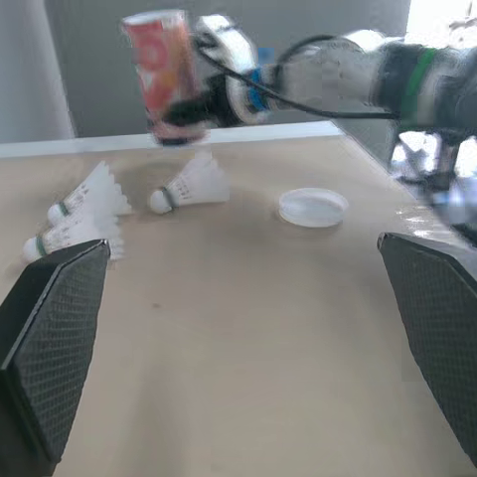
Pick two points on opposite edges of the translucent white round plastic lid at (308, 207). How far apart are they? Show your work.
Real size ≈ 6.7 cm
Opposite edges: (279, 207), (347, 207)
Size in the image = 347 − 279 = 68 px
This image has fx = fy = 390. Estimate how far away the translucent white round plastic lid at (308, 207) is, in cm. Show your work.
Distance = focal length × real size / size in the image = 390 × 6.7 / 68 = 38.4 cm
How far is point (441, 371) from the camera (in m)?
0.07
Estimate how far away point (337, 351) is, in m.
0.23
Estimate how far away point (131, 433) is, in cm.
19.0
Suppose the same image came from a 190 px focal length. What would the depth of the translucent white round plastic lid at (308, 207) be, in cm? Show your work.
Distance = focal length × real size / size in the image = 190 × 6.7 / 68 = 18.7 cm
